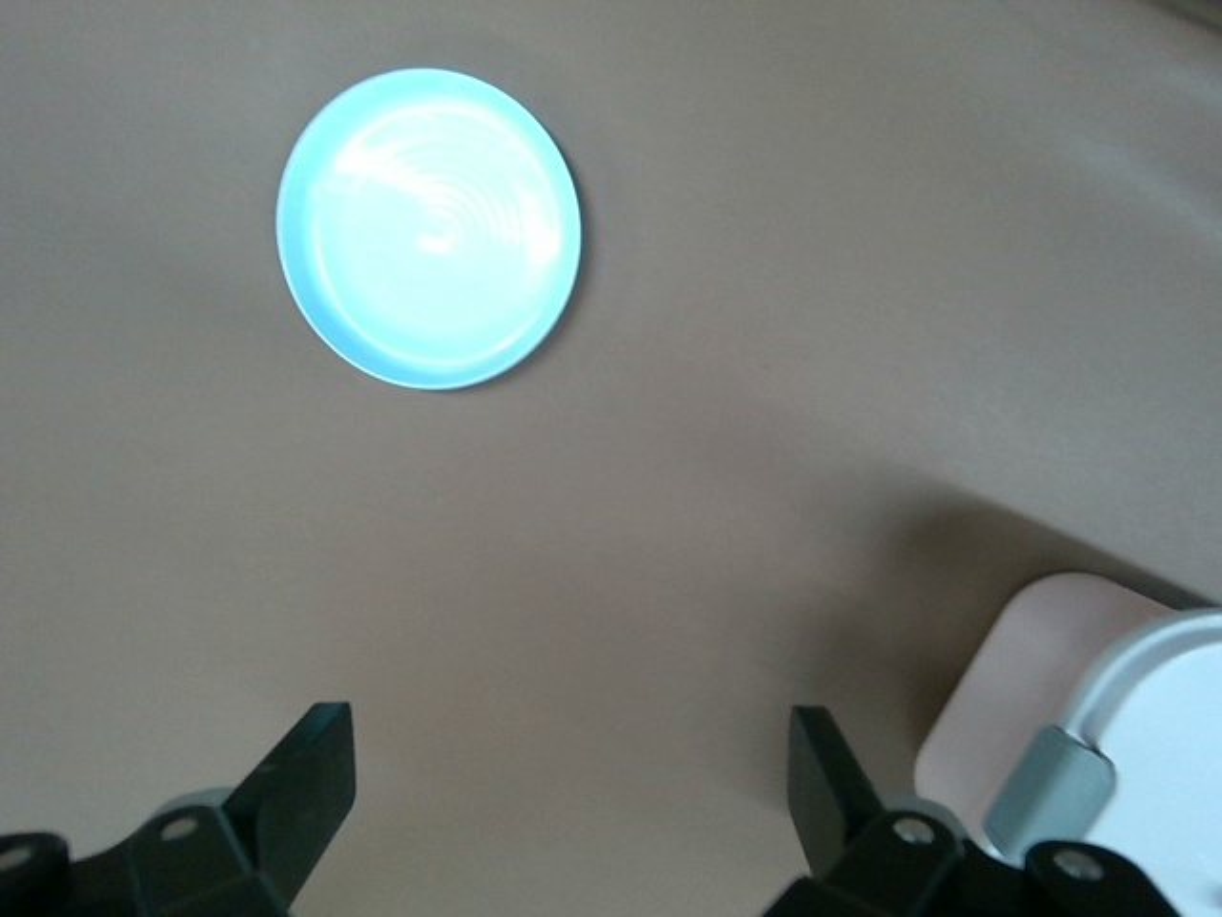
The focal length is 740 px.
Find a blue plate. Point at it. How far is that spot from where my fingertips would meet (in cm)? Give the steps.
Where the fingertips would meet: at (570, 746), depth ≈ 16.4 cm
Blue plate: at (430, 218), depth ≈ 45.1 cm
Ahead = object depth - fingertip depth = 45.1 - 16.4 = 28.7 cm
Right of the fingertips ≈ -10.4 cm
Down from the fingertips ≈ -21.4 cm
Straight-line distance = sqrt(ahead^2 + right^2 + down^2) = sqrt(28.7^2 + (-10.4)^2 + (-21.4)^2) = 37.3 cm
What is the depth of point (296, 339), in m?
0.477
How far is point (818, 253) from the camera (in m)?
0.447
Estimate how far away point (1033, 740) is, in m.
0.348
